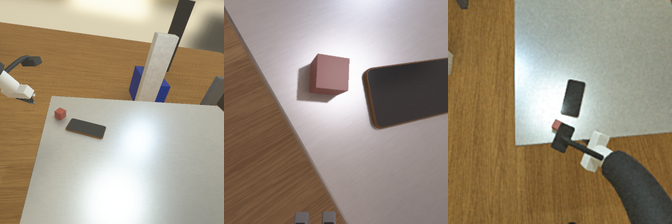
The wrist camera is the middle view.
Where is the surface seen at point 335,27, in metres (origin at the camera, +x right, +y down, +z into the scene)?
(-0.001, -0.104, 0.262)

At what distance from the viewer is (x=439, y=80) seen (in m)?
0.298

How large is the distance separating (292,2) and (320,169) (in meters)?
0.197

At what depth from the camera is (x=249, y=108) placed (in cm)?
90.6

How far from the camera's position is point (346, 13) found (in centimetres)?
26.7

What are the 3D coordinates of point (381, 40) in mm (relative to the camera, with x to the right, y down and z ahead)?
(60, -94, 282)

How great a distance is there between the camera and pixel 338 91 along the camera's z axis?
8.96 inches

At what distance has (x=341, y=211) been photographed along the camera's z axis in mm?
249

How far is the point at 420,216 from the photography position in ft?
0.929

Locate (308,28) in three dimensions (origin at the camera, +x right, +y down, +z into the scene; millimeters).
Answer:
(-33, -99, 250)

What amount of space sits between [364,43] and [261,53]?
0.127 m

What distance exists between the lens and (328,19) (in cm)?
25.9

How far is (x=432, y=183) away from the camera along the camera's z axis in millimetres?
293

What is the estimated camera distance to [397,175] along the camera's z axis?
27.6 cm
